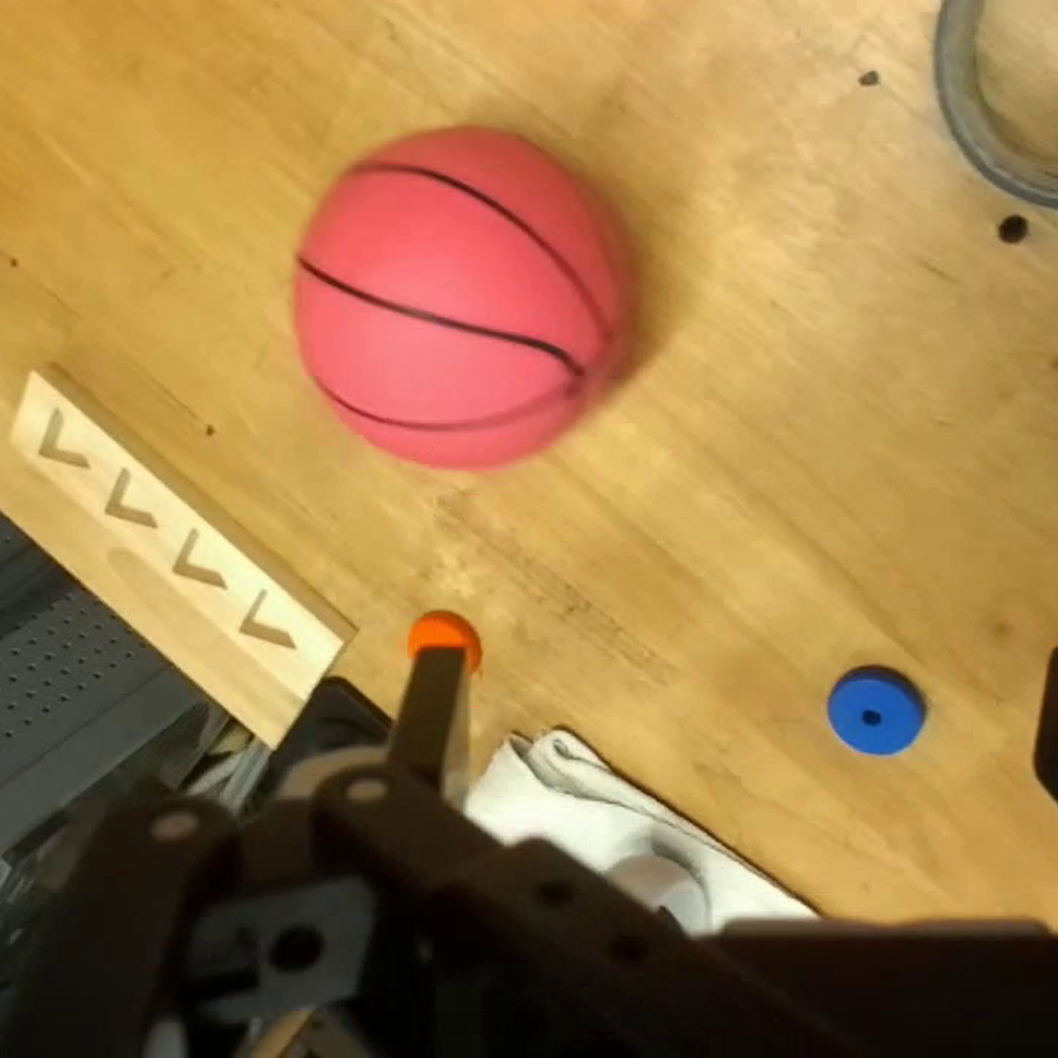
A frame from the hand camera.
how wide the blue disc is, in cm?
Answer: 3.9 cm
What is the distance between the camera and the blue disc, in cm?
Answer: 44.1 cm
